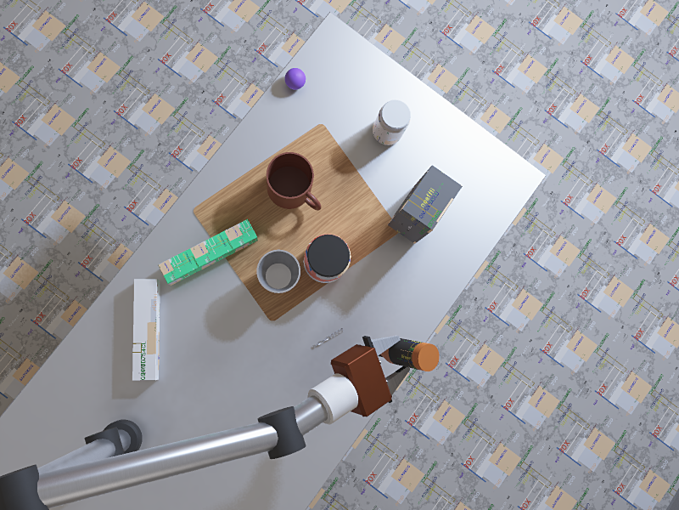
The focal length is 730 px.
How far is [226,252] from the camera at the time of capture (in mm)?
1388

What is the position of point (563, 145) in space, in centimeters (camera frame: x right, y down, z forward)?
(77.9, -37.9, 252.6)

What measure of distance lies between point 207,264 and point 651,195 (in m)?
1.76

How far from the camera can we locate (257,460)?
4.571ft

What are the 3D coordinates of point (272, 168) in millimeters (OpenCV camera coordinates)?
(-130, -168, 1417)

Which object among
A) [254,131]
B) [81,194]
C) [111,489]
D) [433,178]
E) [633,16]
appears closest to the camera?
[111,489]

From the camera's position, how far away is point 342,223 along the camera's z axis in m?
1.46

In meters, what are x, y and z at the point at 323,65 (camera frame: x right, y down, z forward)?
(-0.032, -0.392, 1.504)

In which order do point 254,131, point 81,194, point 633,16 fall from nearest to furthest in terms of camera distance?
1. point 254,131
2. point 81,194
3. point 633,16

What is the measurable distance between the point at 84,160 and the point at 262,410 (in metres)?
1.33

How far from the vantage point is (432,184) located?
4.310 feet

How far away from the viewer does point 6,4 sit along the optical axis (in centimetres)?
241.7

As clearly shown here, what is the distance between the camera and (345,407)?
1092 mm

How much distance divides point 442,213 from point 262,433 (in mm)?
522

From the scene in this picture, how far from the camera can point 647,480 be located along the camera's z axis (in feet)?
7.89

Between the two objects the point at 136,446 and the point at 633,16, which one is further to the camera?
the point at 633,16

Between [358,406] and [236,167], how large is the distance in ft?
1.92

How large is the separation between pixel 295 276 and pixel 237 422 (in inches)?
11.98

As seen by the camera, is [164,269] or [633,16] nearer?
[164,269]

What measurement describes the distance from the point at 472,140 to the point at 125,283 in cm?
75.8

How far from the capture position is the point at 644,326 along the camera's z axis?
2470 mm

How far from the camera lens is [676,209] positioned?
8.310 feet

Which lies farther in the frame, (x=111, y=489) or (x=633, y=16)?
(x=633, y=16)
